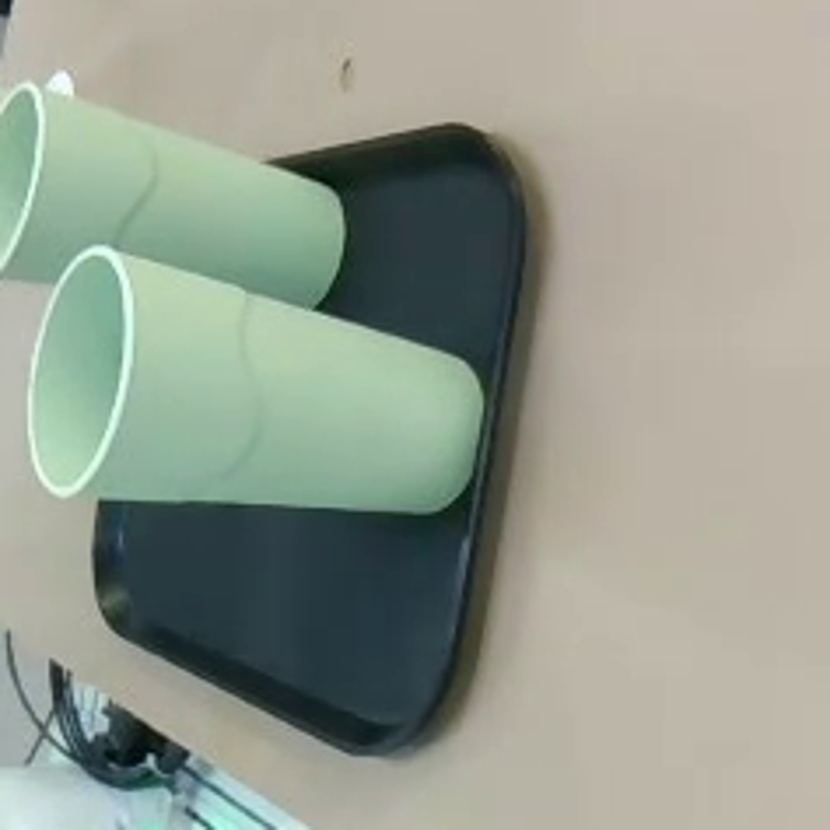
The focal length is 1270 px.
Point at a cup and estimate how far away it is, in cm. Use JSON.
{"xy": [180, 386], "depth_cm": 40.4}
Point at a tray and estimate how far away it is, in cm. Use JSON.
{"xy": [327, 621], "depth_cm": 56.6}
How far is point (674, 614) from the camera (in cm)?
39.9
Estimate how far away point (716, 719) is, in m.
0.380
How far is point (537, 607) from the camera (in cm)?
45.4
